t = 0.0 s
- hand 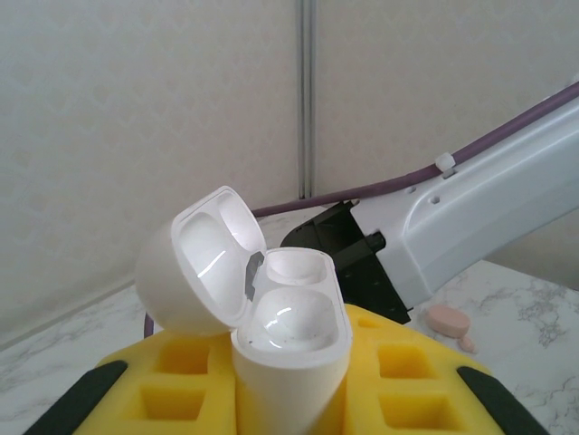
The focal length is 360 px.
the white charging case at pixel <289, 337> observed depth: 65mm
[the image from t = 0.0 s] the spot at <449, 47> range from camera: 680mm
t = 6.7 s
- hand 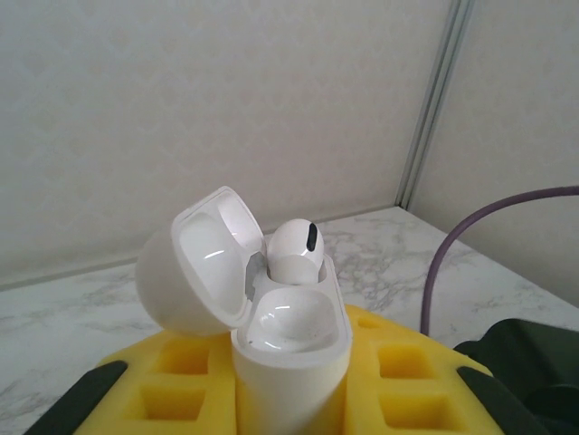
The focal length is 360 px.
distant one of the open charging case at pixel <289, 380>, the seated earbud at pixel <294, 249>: The seated earbud
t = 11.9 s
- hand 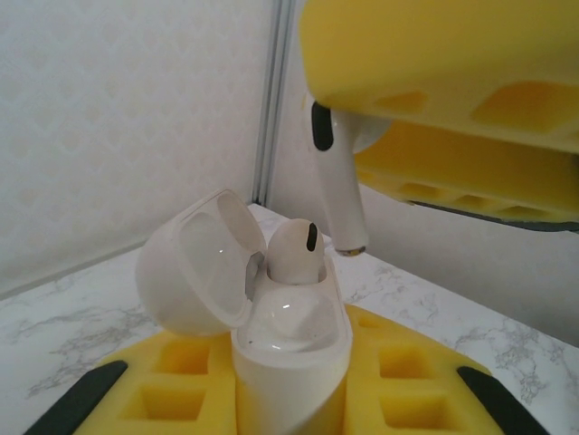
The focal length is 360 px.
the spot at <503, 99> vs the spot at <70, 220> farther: The spot at <70, 220>
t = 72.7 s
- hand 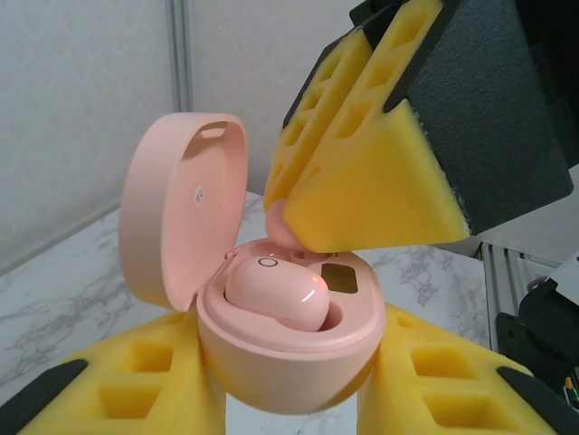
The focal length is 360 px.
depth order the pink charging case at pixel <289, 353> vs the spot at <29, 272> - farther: The spot at <29, 272>
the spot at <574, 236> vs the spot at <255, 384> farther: The spot at <574, 236>
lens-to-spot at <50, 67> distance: 548mm
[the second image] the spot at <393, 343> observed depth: 71mm
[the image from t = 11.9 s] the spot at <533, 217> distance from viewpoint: 82mm
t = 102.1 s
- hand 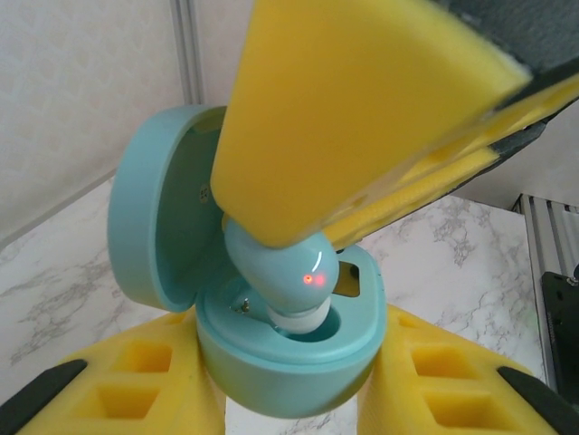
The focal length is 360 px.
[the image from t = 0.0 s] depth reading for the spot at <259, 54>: 774mm
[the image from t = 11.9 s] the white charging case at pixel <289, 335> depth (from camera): 61mm
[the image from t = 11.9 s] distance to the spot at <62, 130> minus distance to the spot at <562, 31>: 451mm
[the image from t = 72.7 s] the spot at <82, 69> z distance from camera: 600mm
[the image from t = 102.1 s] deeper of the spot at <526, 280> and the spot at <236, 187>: The spot at <526, 280>
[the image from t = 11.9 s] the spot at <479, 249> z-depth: 668mm
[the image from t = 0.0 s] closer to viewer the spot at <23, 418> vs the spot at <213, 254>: The spot at <213, 254>
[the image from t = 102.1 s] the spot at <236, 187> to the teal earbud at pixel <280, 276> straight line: 16mm
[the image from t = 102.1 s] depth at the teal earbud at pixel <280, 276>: 58mm
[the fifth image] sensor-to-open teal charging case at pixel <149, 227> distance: 53mm
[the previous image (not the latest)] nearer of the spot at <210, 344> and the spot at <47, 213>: The spot at <210, 344>
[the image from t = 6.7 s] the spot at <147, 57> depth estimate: 487mm
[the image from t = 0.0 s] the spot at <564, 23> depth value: 562mm
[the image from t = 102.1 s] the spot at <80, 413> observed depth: 50mm
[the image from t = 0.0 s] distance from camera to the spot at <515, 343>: 514mm
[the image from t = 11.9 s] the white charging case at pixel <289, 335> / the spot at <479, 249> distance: 708mm
